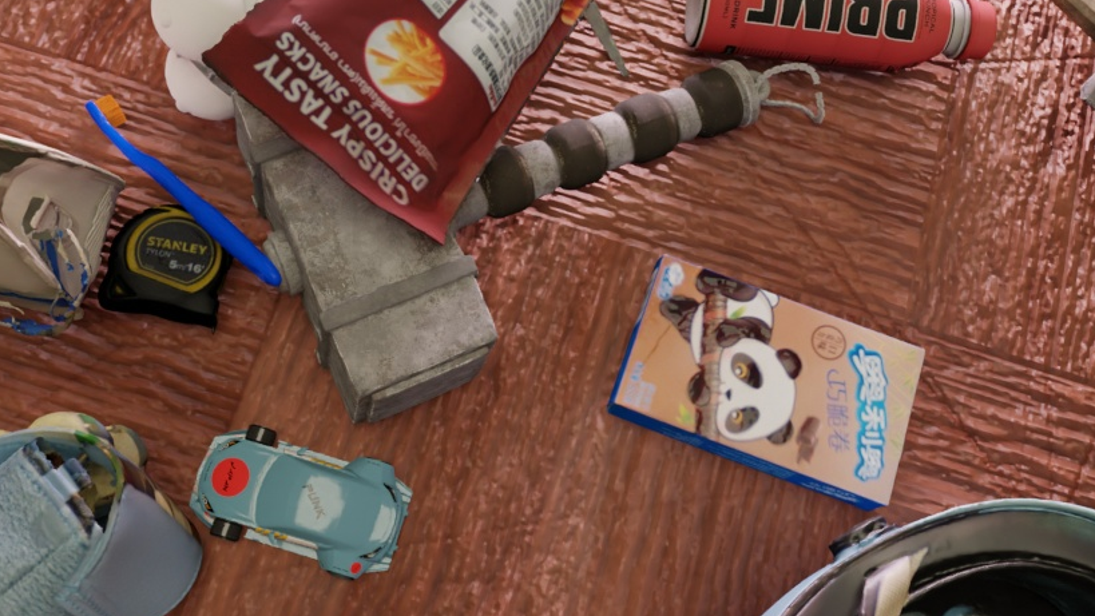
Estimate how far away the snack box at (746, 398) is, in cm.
65.1
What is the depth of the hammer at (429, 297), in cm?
66.8
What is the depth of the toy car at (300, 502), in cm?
61.0
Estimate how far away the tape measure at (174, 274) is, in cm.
64.2
